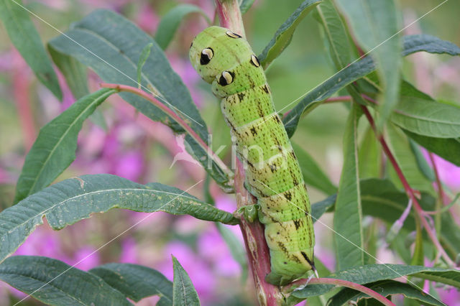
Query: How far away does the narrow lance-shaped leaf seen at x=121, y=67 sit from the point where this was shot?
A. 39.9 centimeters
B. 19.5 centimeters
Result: B
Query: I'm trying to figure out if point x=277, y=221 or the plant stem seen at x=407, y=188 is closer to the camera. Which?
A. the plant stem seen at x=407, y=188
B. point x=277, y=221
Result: B
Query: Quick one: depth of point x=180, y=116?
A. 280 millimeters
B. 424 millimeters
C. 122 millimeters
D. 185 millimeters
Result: D
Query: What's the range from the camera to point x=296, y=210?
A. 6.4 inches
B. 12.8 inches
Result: A
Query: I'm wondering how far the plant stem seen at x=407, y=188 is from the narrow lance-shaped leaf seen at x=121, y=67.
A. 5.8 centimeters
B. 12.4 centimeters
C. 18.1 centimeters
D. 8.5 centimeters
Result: D
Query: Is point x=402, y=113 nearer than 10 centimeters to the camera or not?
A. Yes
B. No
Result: B
